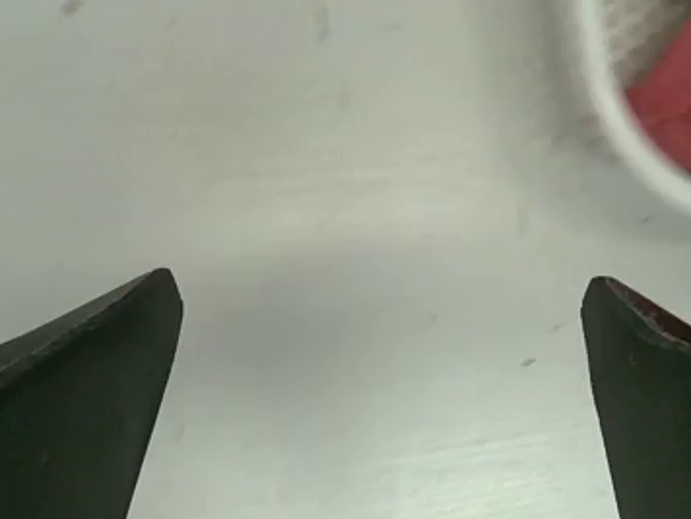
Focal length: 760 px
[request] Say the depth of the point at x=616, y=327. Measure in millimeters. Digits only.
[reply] 127
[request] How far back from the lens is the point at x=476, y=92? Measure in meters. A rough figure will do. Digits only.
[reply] 0.36
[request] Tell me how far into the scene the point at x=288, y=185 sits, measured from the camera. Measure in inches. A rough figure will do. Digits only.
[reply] 14
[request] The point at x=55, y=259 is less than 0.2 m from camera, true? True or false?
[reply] false
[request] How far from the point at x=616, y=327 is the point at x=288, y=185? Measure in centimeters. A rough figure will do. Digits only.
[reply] 24
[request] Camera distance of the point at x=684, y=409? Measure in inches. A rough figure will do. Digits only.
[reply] 4
